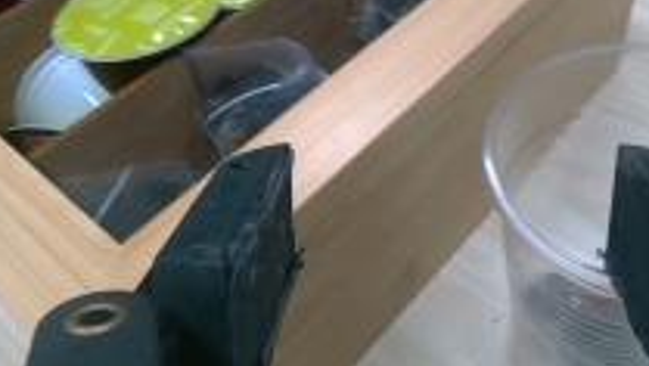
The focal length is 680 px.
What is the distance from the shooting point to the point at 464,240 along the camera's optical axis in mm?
238

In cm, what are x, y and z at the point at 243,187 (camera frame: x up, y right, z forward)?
(-0.1, -1.0, 9.0)

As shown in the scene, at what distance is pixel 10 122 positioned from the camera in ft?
0.83

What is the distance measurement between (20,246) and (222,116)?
7.8 cm

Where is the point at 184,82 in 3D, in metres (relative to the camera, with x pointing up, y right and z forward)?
(0.032, -0.043, 0.213)

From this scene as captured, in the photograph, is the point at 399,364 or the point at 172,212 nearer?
the point at 172,212

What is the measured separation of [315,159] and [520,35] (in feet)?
0.26

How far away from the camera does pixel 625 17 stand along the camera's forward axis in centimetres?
25.6

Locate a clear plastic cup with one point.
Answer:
[563, 314]

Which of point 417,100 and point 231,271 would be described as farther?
point 417,100

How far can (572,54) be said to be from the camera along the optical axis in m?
0.15

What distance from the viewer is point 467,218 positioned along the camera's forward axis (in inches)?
9.03

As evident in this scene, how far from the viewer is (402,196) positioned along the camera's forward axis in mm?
184

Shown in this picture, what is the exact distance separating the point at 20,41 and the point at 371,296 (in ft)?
0.50

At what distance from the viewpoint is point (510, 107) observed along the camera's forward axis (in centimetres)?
15.0

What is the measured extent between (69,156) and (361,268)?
88 mm

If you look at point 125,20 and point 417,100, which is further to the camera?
point 125,20

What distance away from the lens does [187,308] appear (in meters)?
0.07
